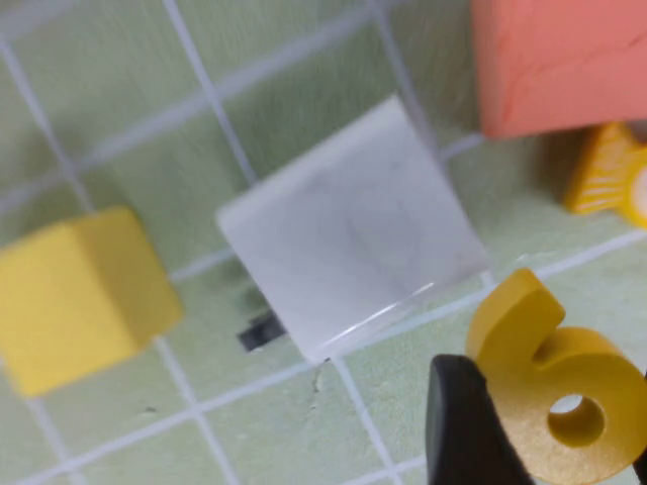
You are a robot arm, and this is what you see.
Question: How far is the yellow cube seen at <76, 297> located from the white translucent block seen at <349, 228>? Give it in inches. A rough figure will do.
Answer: My estimate is 3in.

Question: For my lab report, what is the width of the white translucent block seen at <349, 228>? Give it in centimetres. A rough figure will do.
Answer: roughly 5cm

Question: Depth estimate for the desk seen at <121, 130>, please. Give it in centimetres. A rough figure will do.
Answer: Close to 17cm.

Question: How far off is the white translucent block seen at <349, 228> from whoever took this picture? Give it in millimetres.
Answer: 141mm.

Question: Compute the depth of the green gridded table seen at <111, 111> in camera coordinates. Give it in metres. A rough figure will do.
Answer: 0.17m or so.

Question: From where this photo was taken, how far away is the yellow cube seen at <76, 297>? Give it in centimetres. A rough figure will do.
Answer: 15cm.

